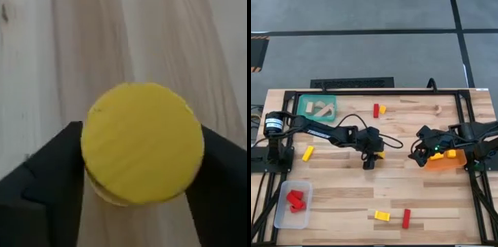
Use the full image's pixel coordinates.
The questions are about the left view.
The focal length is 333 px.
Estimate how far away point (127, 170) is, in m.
0.078
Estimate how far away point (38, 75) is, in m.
0.153
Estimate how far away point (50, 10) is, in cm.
16.5
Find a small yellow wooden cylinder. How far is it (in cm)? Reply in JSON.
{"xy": [141, 142], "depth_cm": 8.0}
